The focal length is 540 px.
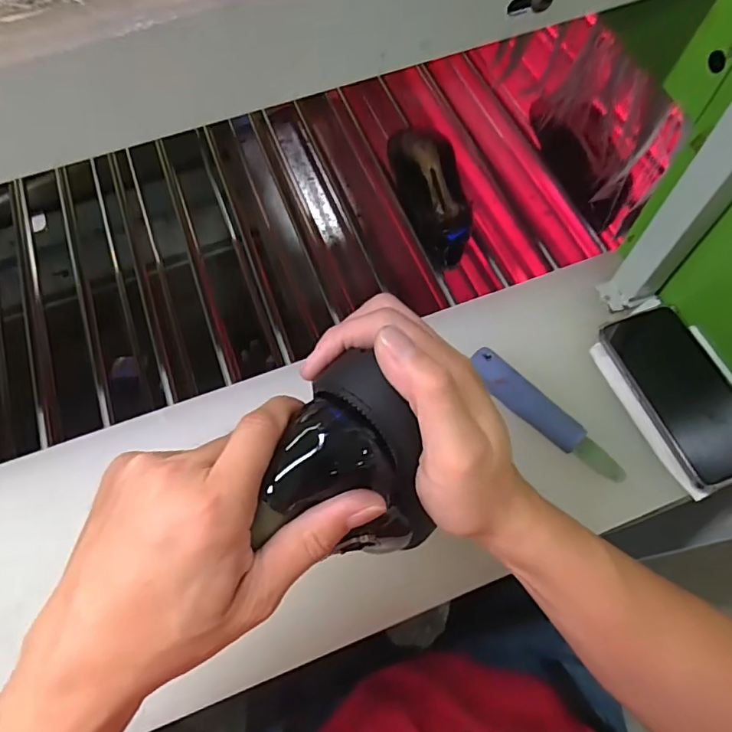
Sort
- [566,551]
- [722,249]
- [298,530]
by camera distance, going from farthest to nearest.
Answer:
[722,249] > [566,551] > [298,530]

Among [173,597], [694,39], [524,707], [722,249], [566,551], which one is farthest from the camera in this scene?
[524,707]

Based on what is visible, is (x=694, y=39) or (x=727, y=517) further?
(x=727, y=517)

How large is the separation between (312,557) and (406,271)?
66.3 centimetres

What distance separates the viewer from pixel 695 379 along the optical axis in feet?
1.596

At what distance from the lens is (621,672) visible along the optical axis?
31.5 cm

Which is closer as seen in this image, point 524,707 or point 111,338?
point 524,707

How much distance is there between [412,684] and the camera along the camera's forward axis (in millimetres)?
474

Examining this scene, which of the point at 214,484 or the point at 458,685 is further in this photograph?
the point at 458,685

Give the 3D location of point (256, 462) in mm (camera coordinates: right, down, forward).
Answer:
(-48, 42, 233)

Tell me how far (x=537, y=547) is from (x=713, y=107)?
0.344 meters

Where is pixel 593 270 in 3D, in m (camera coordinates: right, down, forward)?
(0.225, -0.094, 0.528)

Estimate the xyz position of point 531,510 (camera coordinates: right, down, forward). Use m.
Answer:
(0.088, 0.077, 0.284)

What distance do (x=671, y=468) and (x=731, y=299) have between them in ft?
0.479

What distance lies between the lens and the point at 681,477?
0.437 m

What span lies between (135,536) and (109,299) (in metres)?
0.713

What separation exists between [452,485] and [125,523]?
14.3cm

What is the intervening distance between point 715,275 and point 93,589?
0.488 meters

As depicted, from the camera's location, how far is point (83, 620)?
0.216 m

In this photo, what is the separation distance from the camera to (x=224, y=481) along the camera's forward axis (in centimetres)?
22.1

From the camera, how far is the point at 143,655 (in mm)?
213

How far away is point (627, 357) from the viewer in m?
0.547

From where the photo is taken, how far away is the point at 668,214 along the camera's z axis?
0.430m
